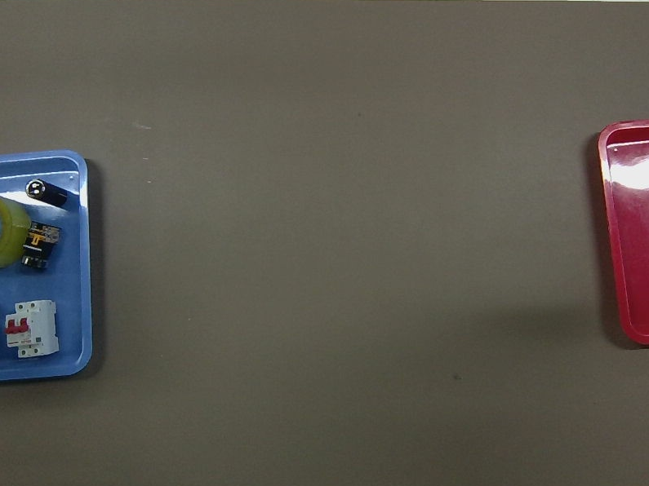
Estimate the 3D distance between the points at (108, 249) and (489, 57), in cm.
66.2
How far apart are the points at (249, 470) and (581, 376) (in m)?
0.511
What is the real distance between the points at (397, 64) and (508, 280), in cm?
37.9
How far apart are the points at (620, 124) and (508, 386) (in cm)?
43.0
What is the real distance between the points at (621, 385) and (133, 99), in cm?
86.8
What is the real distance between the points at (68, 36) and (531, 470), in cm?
97.5
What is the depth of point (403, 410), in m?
0.830
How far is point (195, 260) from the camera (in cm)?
85.1
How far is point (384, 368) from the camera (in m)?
0.838
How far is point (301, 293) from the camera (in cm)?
84.8
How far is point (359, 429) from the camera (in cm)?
82.4
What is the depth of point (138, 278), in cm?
84.6
